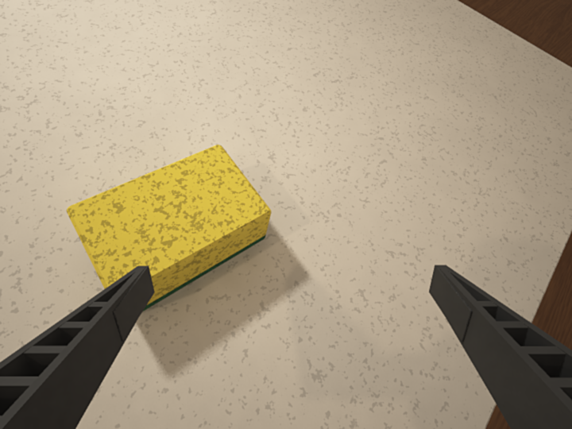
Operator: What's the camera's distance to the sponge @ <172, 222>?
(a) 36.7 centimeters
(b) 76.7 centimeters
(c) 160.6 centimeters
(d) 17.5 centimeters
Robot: d
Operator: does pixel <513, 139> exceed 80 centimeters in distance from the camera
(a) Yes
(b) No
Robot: b
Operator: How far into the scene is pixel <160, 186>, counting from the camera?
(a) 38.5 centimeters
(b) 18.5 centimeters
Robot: b
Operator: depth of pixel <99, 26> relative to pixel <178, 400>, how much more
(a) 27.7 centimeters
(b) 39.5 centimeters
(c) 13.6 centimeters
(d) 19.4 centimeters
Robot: c
